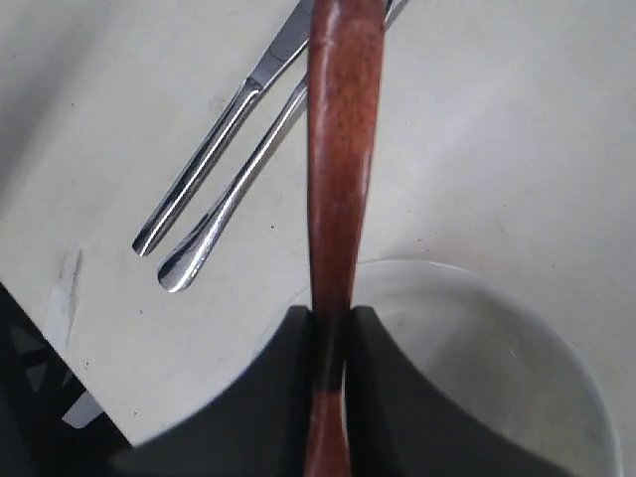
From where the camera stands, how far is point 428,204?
0.224 metres

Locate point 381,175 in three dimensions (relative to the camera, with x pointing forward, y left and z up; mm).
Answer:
(232, -30, 21)

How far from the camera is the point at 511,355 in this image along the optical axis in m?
0.212

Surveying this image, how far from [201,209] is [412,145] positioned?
0.114 meters

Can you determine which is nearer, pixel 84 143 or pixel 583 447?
pixel 583 447

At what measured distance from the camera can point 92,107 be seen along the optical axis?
11.02 inches

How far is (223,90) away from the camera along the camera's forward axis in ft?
0.842

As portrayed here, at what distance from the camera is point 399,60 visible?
230mm

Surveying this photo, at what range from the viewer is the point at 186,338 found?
26.0 cm

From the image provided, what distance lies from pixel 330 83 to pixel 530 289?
0.499 ft

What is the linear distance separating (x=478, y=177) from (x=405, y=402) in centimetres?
16.2

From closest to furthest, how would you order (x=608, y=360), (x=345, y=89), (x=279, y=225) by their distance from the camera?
1. (x=345, y=89)
2. (x=608, y=360)
3. (x=279, y=225)

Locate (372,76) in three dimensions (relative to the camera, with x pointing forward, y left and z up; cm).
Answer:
(10.3, -1.2, 3.0)

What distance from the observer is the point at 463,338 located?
0.217 meters

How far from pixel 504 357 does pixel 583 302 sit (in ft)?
0.130

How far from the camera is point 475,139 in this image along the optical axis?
0.219 meters

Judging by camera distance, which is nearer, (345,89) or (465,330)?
(345,89)
